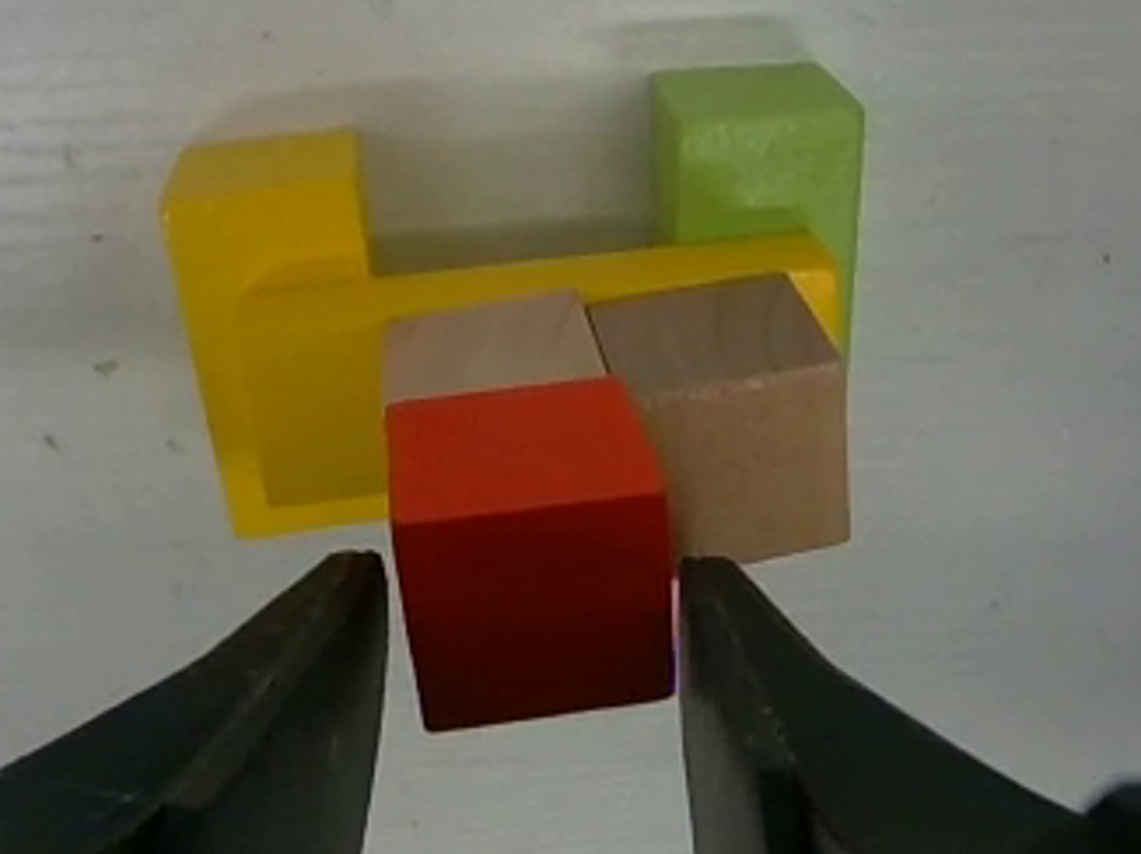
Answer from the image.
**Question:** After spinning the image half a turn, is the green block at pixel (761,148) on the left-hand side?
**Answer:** yes

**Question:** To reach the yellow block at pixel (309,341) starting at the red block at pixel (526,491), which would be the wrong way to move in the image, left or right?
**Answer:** right

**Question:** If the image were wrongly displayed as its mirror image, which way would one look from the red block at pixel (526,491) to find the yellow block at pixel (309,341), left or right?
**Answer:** right

